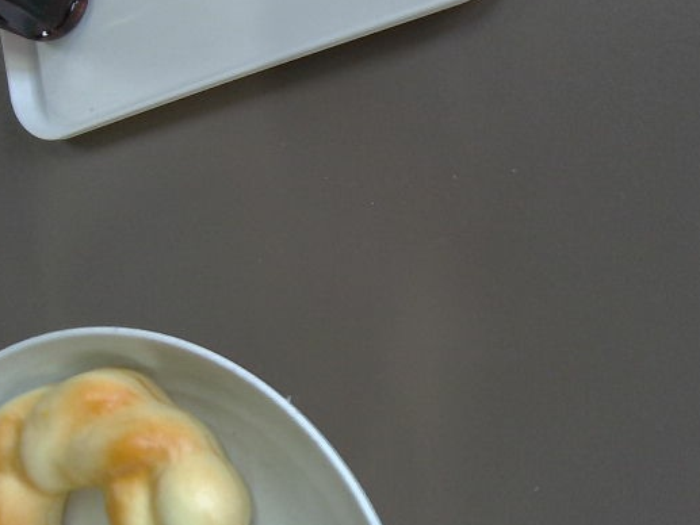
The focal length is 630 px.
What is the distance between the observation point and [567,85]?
0.891ft

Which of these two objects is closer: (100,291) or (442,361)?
(442,361)

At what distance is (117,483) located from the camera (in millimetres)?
156

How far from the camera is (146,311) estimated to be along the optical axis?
36.1 centimetres

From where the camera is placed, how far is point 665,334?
10.24 inches

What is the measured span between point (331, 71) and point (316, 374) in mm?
153

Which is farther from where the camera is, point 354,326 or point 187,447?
point 354,326

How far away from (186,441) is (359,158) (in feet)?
0.604

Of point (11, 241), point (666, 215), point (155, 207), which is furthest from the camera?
point (11, 241)

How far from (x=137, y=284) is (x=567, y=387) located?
24.0cm

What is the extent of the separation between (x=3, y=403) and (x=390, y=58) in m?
0.219

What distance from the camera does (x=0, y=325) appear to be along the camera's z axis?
40.5cm

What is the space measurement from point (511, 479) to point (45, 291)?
0.295 meters

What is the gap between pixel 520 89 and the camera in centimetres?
27.9

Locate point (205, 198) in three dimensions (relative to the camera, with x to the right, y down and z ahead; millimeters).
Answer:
(-79, -35, 343)

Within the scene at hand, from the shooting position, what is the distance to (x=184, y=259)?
35.0 centimetres

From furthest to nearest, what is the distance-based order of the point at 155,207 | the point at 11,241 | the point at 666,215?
the point at 11,241 > the point at 155,207 > the point at 666,215

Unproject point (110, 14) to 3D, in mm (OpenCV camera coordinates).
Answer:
(-137, -142, 361)

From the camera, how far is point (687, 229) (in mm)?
256

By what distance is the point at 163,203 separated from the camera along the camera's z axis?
13.93 inches

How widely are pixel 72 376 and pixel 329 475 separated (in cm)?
7.8

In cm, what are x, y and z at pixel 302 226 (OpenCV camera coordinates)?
(-2.4, -1.8, 32.2)

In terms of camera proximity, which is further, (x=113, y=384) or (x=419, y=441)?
(x=419, y=441)
